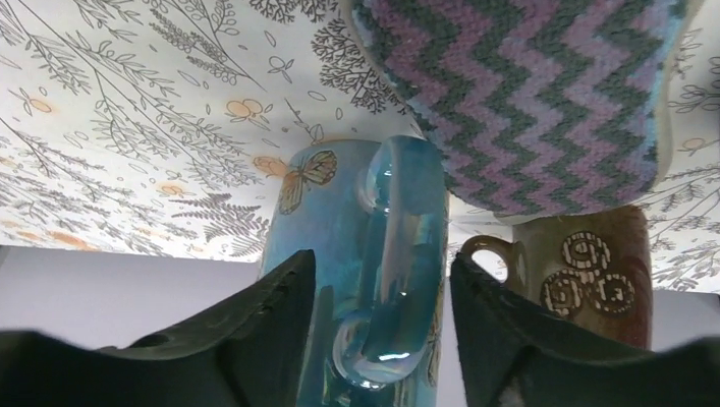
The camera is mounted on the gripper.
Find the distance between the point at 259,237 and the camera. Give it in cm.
Looks like 31.8 centimeters.
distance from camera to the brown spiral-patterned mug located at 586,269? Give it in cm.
It's 18.9 centimeters away.
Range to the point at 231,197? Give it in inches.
Maybe 10.5 inches.
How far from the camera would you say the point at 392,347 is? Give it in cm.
The depth is 13.0 centimeters.
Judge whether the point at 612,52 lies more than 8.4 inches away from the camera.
Nope.
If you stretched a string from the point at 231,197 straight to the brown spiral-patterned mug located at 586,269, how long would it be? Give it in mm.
About 196 millimeters apart.
